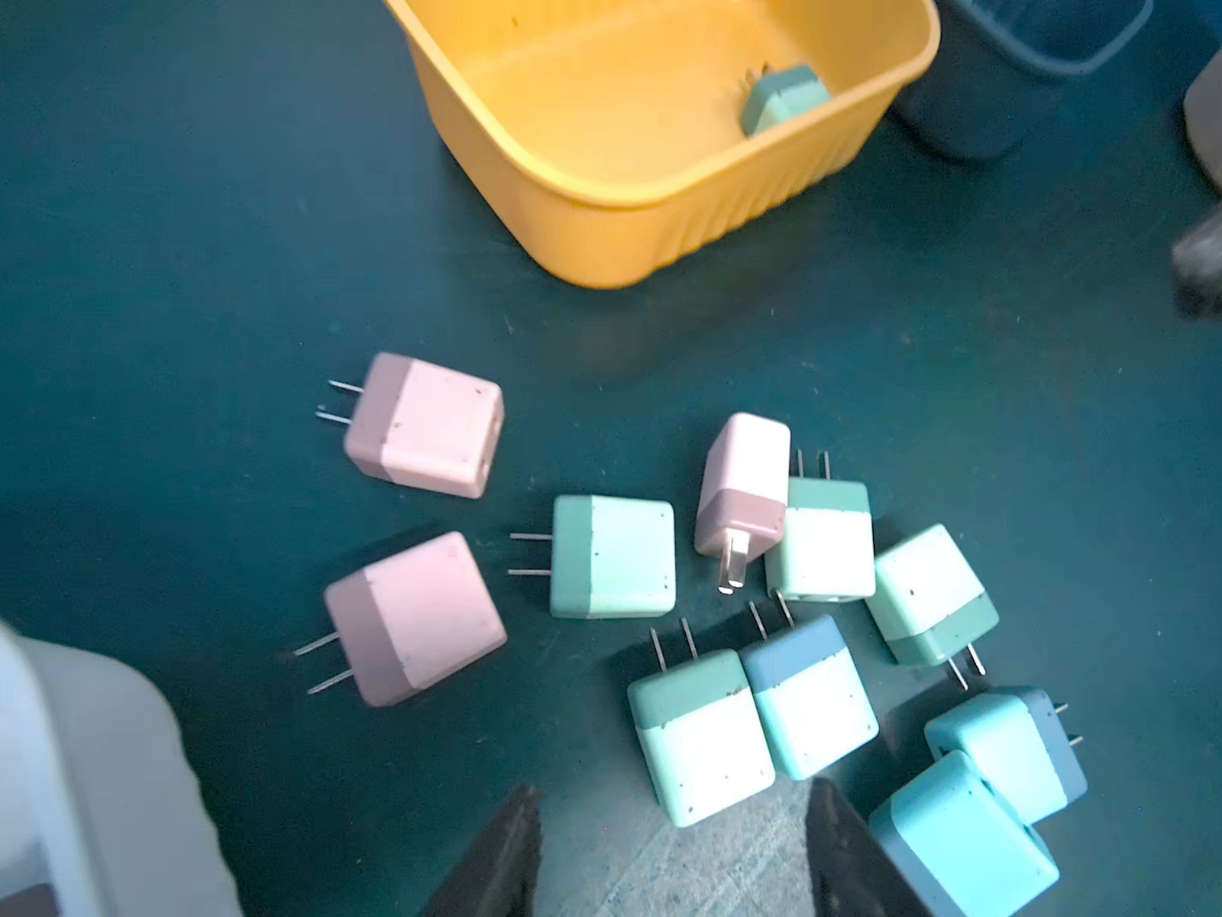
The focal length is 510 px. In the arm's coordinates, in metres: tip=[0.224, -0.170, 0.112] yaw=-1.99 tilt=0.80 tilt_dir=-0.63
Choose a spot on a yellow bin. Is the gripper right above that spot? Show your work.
Yellow bin: at (583, 97)
Spot straight below the gripper: (617, 721)
Gap right in the picture ≈ -0.025 m
Gap up in the picture ≈ 0.273 m
Picture right, in the arm's axes = (cos(yaw), sin(yaw)) = (cos(-1.99), sin(-1.99)) = (-0.407, -0.913)
Picture up, in the arm's axes = (-sin(yaw), cos(yaw)) = (0.913, -0.407)
Move = gap right × picture right + gap up × picture up = -0.025 × (-0.407, -0.913) + 0.273 × (0.913, -0.407) = (0.259, -0.088) m
Target = tip + move = (0.224, -0.170) + (0.259, -0.088) = (0.483, -0.258) m
Distance to move = √(0.259² + (-0.088)²) = 0.274 m
Lined up (within 0.02 m)? 0.274 ≥ 0.02, so no
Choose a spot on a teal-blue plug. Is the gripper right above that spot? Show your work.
Teal-blue plug: at (791, 90)
Spot straight below the gripper: (617, 721)
Gap right in the picture ≈ 0.077 m
Gap up in the picture ≈ 0.273 m
Picture right, in the arm's axes = (cos(yaw), sin(yaw)) = (cos(-1.99), sin(-1.99)) = (-0.407, -0.913)
Picture up, in the arm's axes = (-sin(yaw), cos(yaw)) = (0.913, -0.407)
Move = gap right × picture right + gap up × picture up = 0.077 × (-0.407, -0.913) + 0.273 × (0.913, -0.407) = (0.218, -0.181) m
Target = tip + move = (0.224, -0.170) + (0.218, -0.181) = (0.442, -0.351) m
Distance to move = √(0.218² + (-0.181)²) = 0.283 m
Lined up (within 0.02 m)? 0.283 ≥ 0.02, so no
